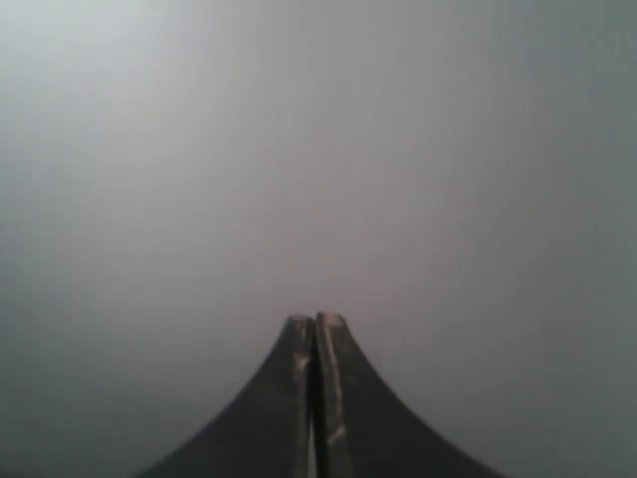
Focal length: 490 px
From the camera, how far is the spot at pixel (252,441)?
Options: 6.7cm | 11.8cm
6.7cm
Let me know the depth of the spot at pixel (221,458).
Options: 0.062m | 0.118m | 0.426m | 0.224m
0.062m
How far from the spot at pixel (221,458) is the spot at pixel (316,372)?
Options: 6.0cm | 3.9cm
3.9cm
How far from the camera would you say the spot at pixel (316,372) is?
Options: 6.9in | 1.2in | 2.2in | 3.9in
3.9in
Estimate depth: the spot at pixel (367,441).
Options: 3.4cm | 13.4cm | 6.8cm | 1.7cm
6.8cm
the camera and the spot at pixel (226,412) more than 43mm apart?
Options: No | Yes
Yes
